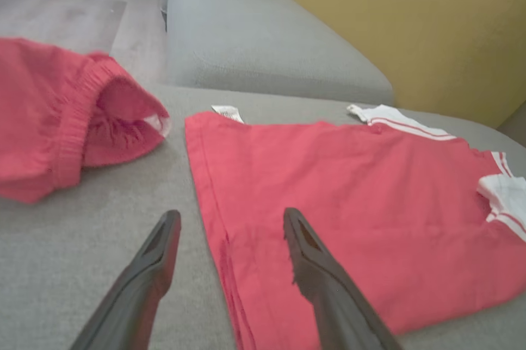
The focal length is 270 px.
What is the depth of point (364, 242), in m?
0.218
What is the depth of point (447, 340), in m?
0.184
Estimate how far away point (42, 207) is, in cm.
19.1
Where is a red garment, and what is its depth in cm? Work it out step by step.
Location: (21, 111)
Edge pixels: (18, 200), (34, 42)
Apparent size = √((34 − 18)² + (200 − 42)²) = 159 px
Physical size ≈ 10.6 cm
Distance = focal length × physical size ÷ apparent size = 270 × 10.6 ÷ 159 = 18.0 cm
